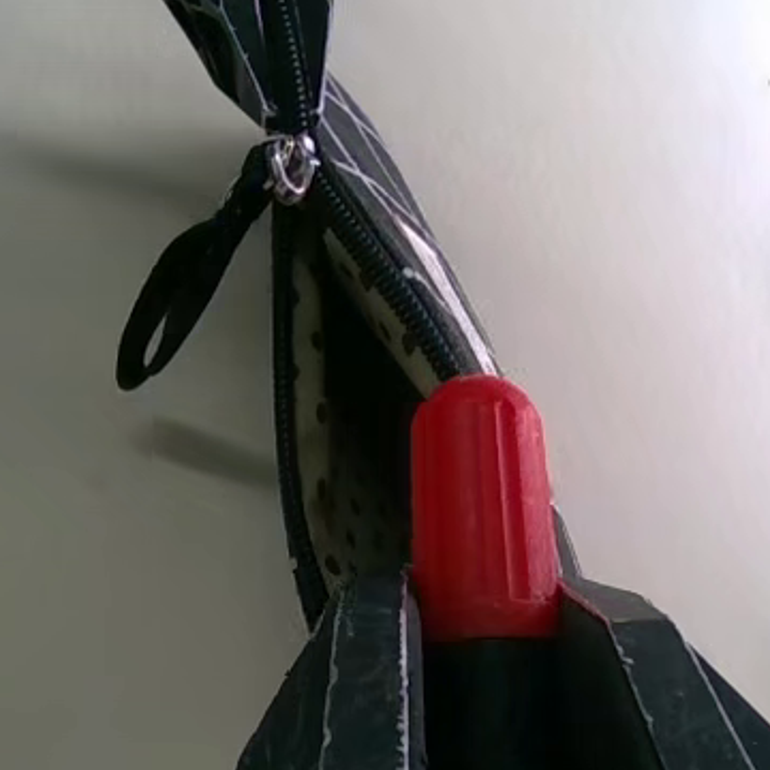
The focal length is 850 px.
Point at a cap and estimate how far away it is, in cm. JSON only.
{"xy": [484, 505], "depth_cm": 9.3}
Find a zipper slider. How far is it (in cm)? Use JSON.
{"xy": [294, 167], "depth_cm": 12.5}
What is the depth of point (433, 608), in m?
0.089
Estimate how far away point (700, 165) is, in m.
0.347
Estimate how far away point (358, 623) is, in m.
0.079
